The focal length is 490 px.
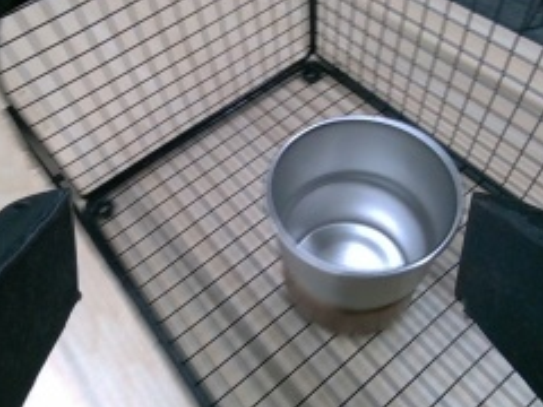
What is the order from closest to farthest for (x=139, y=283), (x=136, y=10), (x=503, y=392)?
(x=503, y=392), (x=139, y=283), (x=136, y=10)

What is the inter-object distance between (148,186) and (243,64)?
12.9 centimetres

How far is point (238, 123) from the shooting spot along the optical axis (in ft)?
1.136

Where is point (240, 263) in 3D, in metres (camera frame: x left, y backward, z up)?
(0.019, -0.291, -0.035)

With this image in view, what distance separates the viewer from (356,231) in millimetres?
281

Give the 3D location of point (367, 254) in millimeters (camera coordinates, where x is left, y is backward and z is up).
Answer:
(-51, -277, -27)

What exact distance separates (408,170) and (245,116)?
0.475ft

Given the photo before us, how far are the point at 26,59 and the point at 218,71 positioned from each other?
0.583 feet

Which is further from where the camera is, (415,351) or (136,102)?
(136,102)

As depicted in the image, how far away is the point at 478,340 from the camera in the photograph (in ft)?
0.859

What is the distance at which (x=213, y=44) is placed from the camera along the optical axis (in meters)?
0.395

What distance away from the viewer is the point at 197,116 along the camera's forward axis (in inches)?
13.97

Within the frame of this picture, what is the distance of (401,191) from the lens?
0.251m

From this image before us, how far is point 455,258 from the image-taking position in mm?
285

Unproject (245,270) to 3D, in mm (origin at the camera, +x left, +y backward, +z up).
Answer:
(16, -289, -39)

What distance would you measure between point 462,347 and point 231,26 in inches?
11.63

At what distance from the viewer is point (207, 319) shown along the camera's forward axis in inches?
10.79

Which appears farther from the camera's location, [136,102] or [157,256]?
[136,102]

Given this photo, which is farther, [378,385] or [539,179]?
[539,179]

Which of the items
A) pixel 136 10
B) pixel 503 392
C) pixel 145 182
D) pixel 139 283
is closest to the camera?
pixel 503 392

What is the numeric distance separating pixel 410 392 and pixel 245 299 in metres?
0.094

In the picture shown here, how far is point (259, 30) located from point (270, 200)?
0.771ft

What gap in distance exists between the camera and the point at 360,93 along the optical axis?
1.138 feet
